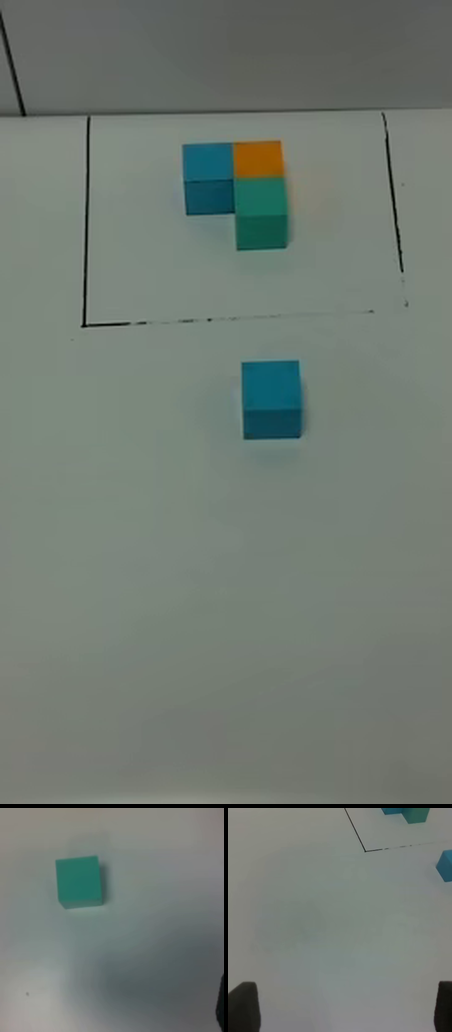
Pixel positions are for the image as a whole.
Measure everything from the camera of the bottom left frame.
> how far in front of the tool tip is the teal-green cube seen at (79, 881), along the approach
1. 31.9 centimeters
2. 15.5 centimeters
2
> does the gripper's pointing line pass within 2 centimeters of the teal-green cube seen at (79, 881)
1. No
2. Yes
2
